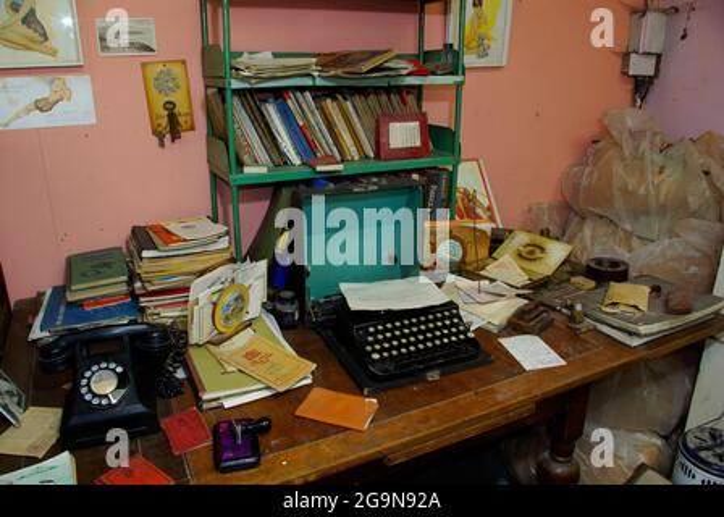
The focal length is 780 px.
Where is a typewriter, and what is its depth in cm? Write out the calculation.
Location: (403, 344)
Endpoints: (328, 344), (490, 357)
Span in pixels = √((490 − 328)² + (357 − 344)²) = 163 px
Real span ≈ 31.4 cm
Depth = focal length × real span ÷ span in pixels = 780 × 31.4 ÷ 163 = 150.3 cm
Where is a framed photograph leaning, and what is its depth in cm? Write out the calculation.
Location: (475, 194)
Endpoints: (466, 160), (484, 222)
Span in pixels = √((484 − 466)² + (222 − 160)²) = 65 px
Real span ≈ 18.1 cm
Depth = focal length × real span ÷ span in pixels = 780 × 18.1 ÷ 65 = 217.2 cm
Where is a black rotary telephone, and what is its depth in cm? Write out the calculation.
Location: (110, 380)
Endpoints: (65, 446), (149, 325)
Span in pixels = √((149 − 65)² + (446 − 325)²) = 147 px
Real span ≈ 25.4 cm
Depth = focal length × real span ÷ span in pixels = 780 × 25.4 ÷ 147 = 134.8 cm
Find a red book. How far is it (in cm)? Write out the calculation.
Location: (136, 474)
Endpoints: (94, 482), (167, 474)
Span in pixels = √((167 − 94)² + (482 − 474)²) = 73 px
Real span ≈ 11.6 cm
Depth = focal length × real span ÷ span in pixels = 780 × 11.6 ÷ 73 = 123.9 cm
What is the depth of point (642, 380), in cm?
196.6
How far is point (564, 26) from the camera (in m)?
2.201
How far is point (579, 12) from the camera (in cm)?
221.2
